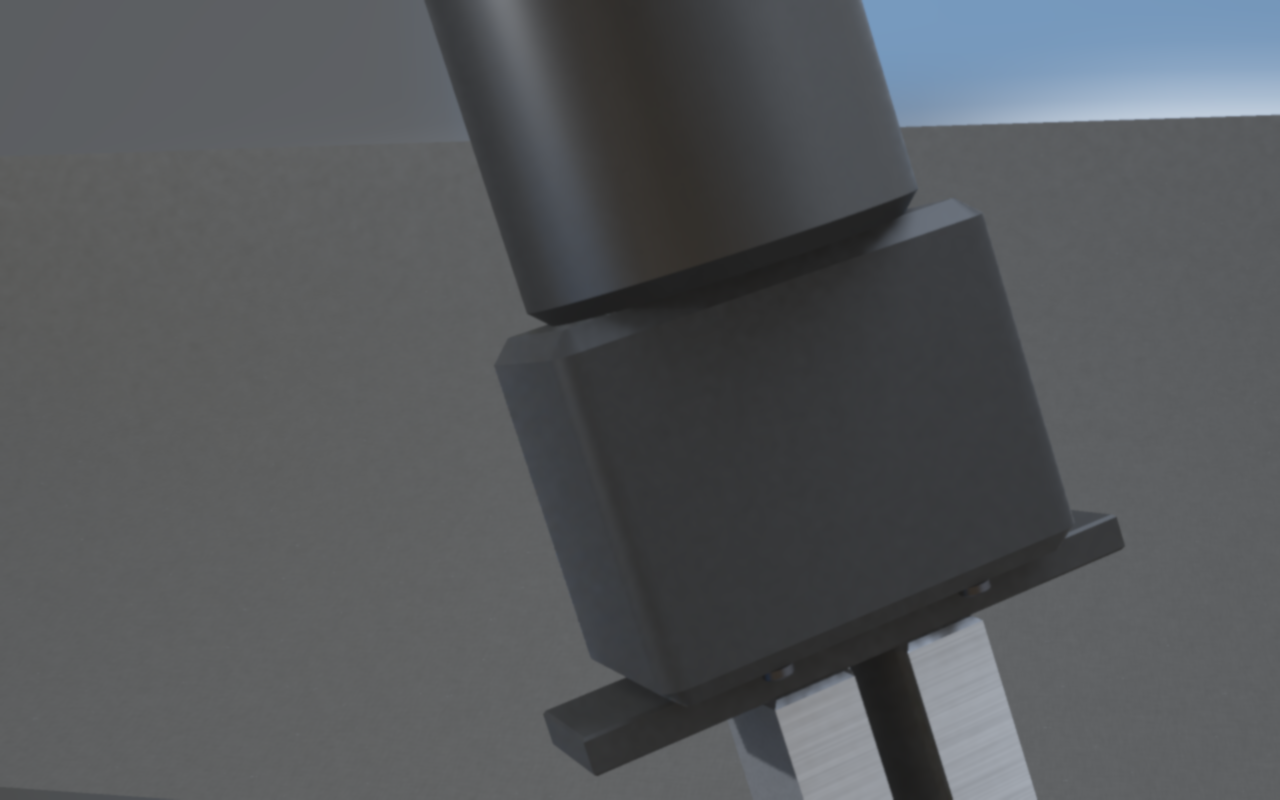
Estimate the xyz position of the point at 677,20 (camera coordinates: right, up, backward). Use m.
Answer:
(0.005, 0.050, -0.214)

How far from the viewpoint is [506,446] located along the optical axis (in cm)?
281.3

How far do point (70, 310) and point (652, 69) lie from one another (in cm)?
372.9

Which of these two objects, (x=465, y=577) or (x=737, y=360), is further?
(x=465, y=577)

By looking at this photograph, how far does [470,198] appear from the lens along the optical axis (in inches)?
167.11

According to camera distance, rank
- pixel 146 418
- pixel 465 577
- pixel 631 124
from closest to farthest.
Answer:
pixel 631 124
pixel 465 577
pixel 146 418

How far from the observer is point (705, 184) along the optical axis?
8.51 inches

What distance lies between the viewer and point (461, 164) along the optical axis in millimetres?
4567

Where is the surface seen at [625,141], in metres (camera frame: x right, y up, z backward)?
(-0.002, 0.035, -0.217)

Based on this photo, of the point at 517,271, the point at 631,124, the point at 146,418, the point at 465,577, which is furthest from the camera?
the point at 146,418

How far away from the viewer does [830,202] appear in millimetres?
220

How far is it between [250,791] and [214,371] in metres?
1.457

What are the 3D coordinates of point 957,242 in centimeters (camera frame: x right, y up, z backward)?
(4.7, 2.3, -23.9)

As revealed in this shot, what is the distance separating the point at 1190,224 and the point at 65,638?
246.9 centimetres

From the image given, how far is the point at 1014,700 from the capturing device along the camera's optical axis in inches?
78.60

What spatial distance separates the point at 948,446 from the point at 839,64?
0.058 metres

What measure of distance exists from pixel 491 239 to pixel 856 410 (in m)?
3.712

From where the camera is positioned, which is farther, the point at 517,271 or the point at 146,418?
the point at 146,418

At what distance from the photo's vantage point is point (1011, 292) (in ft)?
10.714

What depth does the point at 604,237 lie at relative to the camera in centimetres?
22.1

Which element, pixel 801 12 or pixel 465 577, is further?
pixel 465 577

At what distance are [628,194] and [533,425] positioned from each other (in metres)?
0.042

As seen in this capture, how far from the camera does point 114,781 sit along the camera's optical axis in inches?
79.29
